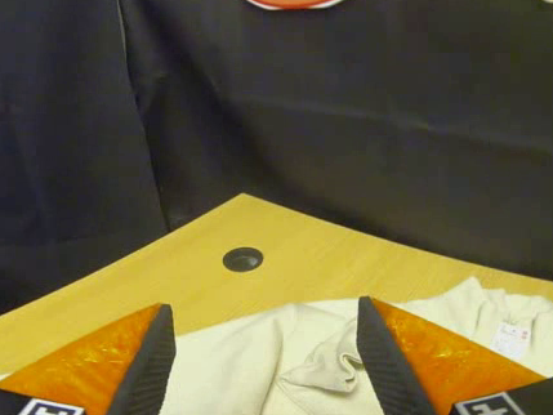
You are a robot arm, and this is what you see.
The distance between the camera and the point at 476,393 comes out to 9 cm.
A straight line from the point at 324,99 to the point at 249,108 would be 16 cm long.
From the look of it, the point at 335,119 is 56 cm from the camera.
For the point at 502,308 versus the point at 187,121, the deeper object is the point at 187,121.
